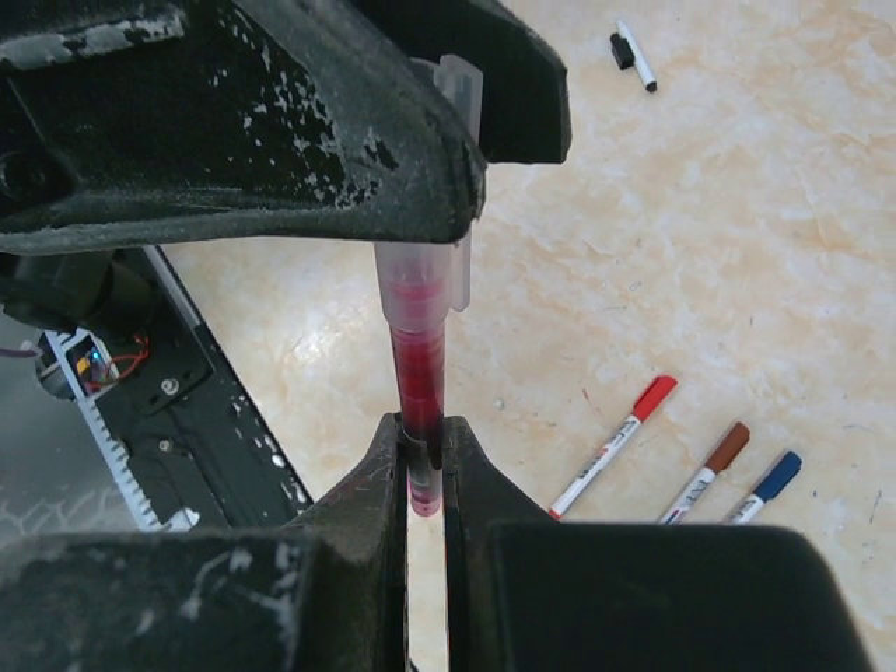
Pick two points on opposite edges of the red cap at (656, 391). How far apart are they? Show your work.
True size ≈ 4.0 cm
Endpoints: (635, 416), (670, 376)
Size in the image = √((670 - 635)² + (416 - 376)²) = 53 px
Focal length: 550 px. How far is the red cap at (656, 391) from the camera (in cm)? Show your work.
Depth = focal length · true size / size in the image = 550 · 4.0 / 53 = 41.5 cm
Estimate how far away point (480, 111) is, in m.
0.076
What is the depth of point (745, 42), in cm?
48.5
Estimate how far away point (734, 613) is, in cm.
3.1
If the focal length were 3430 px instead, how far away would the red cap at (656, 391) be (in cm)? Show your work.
Depth = focal length · true size / size in the image = 3430 · 4.0 / 53 = 258.9 cm
